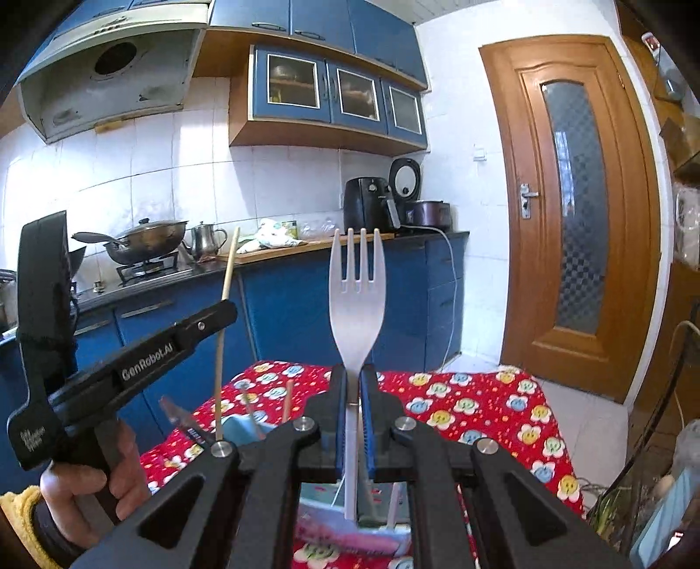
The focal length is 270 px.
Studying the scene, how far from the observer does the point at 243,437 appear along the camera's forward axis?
0.773 ft

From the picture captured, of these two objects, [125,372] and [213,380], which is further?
[213,380]

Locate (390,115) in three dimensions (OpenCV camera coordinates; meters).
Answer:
(0.209, -1.011, 1.172)

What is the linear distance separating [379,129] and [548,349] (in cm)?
144.4

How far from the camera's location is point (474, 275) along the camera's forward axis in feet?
4.748

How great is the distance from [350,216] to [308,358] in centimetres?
74.2

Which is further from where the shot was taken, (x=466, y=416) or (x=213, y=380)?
(x=213, y=380)

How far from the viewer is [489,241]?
4.318 feet

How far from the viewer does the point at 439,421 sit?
0.341 metres

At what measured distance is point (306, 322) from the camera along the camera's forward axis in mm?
867

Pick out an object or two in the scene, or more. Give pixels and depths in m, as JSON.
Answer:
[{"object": "white plastic fork", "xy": [357, 298], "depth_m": 0.128}, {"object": "wooden door", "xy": [573, 210], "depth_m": 0.887}, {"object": "red flower tablecloth", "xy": [481, 407], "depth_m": 0.352}, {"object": "wok", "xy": [149, 239], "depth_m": 0.625}, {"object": "blue kitchen counter", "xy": [306, 298], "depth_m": 0.853}]

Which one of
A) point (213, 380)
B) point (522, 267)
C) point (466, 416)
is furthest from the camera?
point (522, 267)

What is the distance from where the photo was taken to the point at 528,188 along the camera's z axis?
3.385 ft

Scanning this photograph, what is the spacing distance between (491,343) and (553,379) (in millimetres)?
461

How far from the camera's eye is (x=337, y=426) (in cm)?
8.0

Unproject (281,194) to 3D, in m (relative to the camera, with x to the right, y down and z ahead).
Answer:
(-0.347, -0.543, 1.232)

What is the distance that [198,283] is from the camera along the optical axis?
0.628 m

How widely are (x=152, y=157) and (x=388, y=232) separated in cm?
118.0
